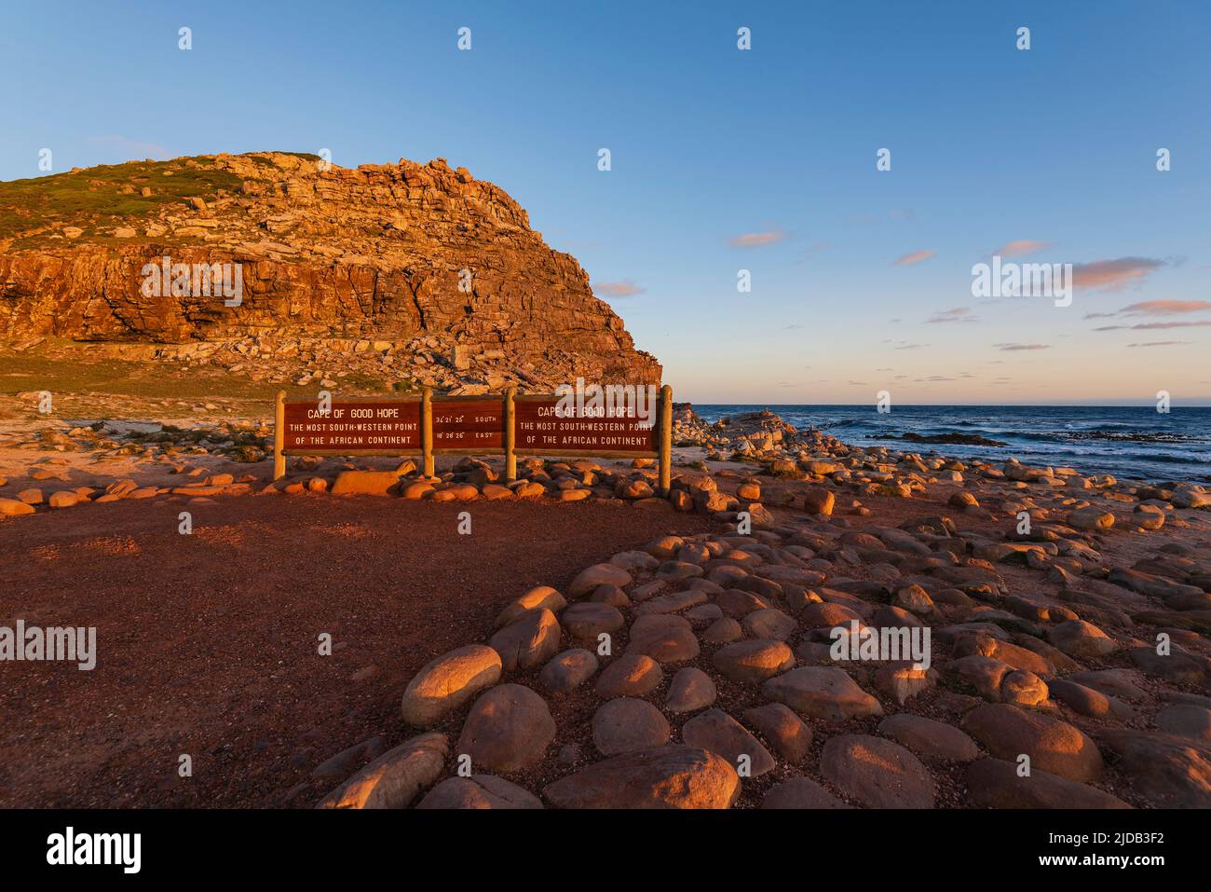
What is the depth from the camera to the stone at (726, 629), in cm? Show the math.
Edges: (703, 632), (743, 632)
Physical span across the view: about 33.5 cm
Span in the image = 743 - 703 = 40 px
Focal length: about 490 px
Distance from the camera = focal length * physical span / span in the image = 490 * 33.5 / 40 = 410.4 cm
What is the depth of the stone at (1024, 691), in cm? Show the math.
Edges: (999, 690), (1049, 690)
Physical span across the view: about 33.0 cm
Span in the image = 1049 - 999 = 50 px
Distance from the camera = focal length * physical span / span in the image = 490 * 33.0 / 50 = 323.4 cm
